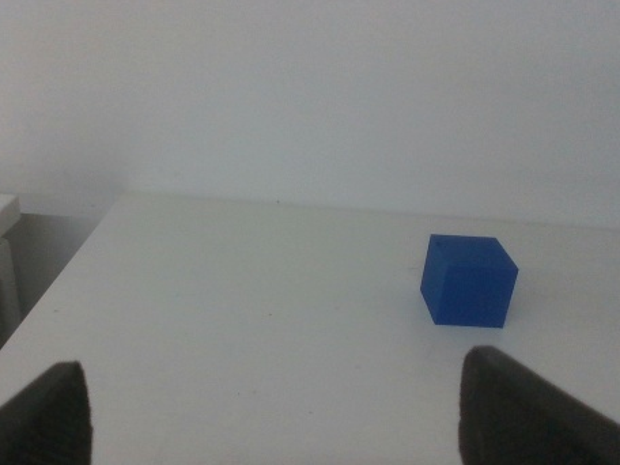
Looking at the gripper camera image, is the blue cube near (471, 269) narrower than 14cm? Yes.
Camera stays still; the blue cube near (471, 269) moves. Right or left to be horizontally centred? Left.
